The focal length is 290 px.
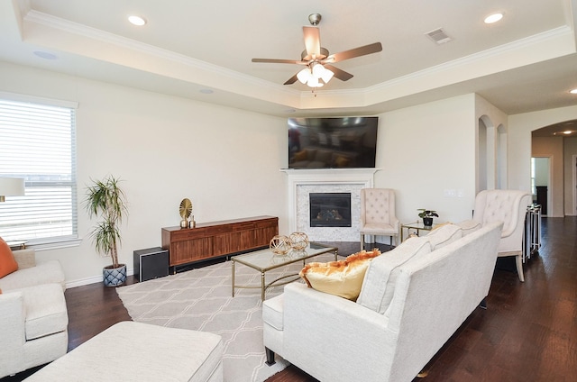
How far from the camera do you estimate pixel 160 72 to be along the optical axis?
3.74m

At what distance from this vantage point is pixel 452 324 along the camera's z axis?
2.13 meters

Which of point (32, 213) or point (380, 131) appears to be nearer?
point (32, 213)

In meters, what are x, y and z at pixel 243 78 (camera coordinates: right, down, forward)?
(-0.71, -1.79, 4.60)

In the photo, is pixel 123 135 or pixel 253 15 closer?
pixel 253 15

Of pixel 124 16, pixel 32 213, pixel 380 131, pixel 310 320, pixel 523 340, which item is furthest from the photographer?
pixel 380 131

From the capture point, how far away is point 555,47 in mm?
3381

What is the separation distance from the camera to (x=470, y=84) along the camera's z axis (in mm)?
4254

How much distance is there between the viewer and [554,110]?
5.94 metres

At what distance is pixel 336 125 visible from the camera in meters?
5.86

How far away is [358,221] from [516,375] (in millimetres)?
4306

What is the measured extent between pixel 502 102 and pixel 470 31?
276cm

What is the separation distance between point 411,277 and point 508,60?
12.6 feet

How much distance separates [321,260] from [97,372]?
12.4ft

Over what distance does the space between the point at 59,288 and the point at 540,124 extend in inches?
336

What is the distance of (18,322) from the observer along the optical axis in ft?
6.11

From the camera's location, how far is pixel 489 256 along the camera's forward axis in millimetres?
2574

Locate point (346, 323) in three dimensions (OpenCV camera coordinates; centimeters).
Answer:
(32, 73, 159)

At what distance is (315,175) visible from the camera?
6.25 m

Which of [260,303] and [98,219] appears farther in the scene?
[98,219]

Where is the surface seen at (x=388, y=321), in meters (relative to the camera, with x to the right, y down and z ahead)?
(0.51, 0.67, 1.49)

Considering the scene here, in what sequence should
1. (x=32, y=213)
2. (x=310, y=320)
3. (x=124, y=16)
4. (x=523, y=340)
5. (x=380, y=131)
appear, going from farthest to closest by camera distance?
(x=380, y=131) > (x=32, y=213) > (x=124, y=16) > (x=523, y=340) > (x=310, y=320)

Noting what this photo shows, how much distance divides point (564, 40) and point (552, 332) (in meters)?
3.19
